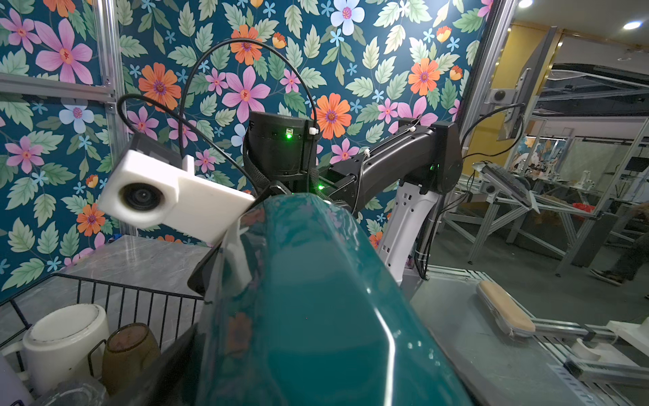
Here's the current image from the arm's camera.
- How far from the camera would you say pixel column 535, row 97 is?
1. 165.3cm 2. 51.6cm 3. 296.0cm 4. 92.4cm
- 2. 51.6cm
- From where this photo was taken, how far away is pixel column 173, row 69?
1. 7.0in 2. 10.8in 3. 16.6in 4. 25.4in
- 4. 25.4in
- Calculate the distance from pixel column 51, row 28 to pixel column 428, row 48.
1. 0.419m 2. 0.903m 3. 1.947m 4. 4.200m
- 2. 0.903m
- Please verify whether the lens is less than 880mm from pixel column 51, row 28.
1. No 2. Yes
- 2. Yes
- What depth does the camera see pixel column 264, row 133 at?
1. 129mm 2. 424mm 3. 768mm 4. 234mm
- 4. 234mm
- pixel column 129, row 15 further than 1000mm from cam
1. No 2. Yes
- 1. No
